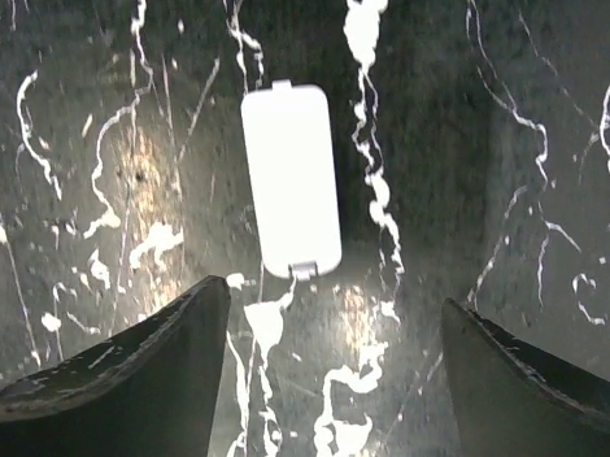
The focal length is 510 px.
The depth of pixel column 252, row 381 is 19.8 cm.
The distance between the lens and pixel column 122, row 282 is 18.7 cm.
The segment joining pixel column 402, row 61 and pixel column 588, row 378 has a length of 11.0 cm.
Pixel column 402, row 61 lies at roughly 16.0 cm from the camera.
The distance between the lens and pixel column 460, row 379 is 12.3 cm.
